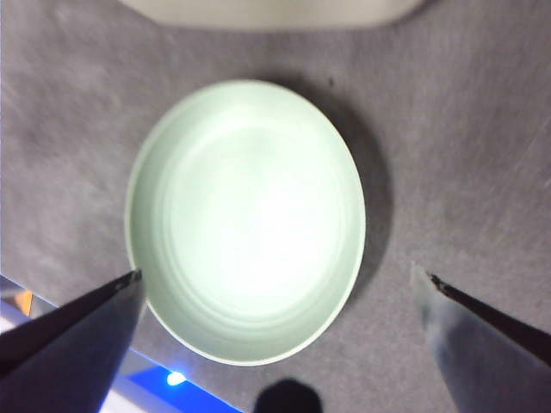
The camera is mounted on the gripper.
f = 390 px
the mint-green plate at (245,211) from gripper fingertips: 17 cm
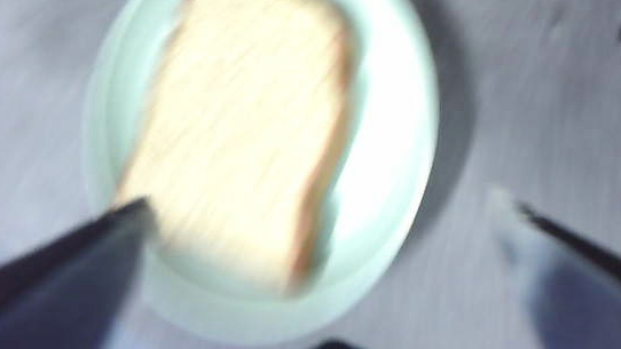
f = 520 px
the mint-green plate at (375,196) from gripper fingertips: 11 cm
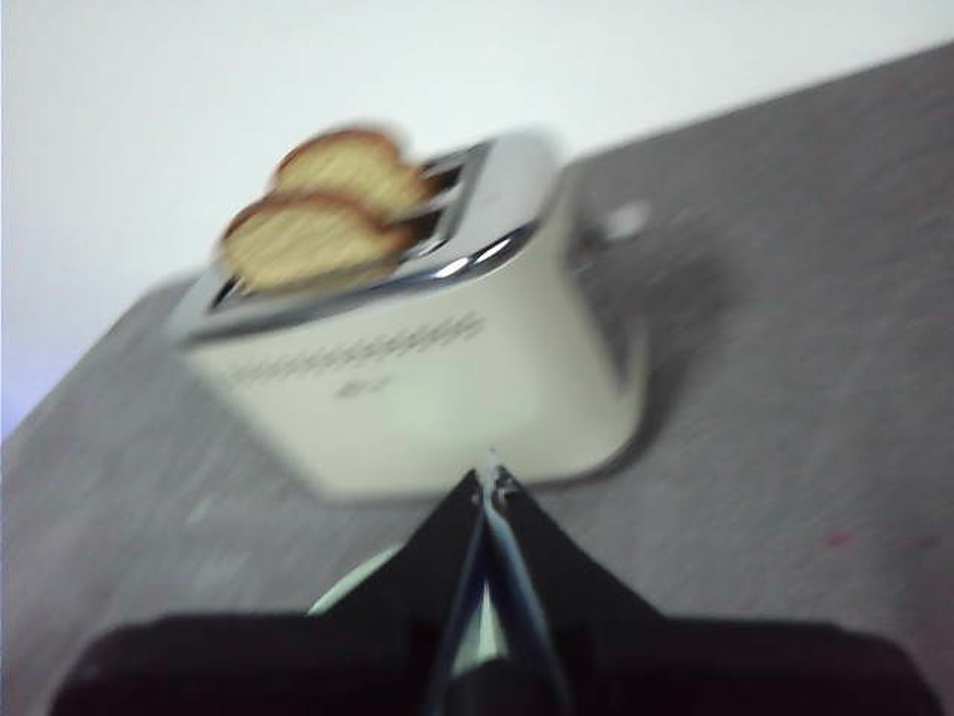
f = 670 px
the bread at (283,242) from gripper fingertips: 27 cm
